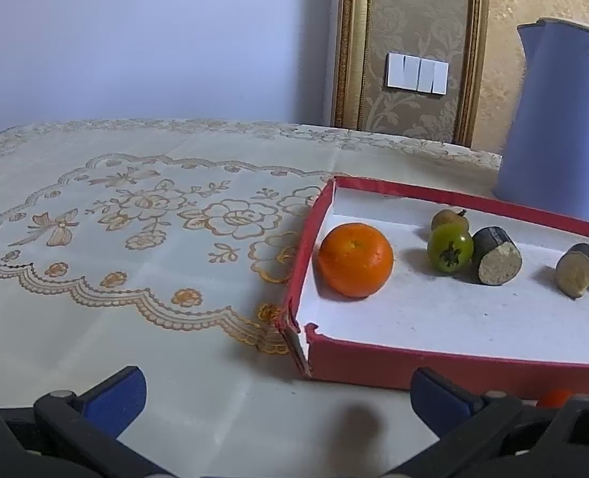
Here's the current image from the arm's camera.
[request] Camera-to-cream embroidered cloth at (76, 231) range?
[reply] Depth: 11.6 inches.
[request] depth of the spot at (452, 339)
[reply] 8.2 inches or so.
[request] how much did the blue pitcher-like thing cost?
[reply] I can't tell its price from a photo.
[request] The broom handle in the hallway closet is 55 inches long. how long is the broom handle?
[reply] 55 inches
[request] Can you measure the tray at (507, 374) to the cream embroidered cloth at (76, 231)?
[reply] Just about 12.4 inches.
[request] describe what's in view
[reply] An open gripper faces a table with a floral-patterned cloth, where a red-edged white box holds an orange fruit and a few small items, with a tall blue container behind it.
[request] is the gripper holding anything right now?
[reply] No, it's empty.
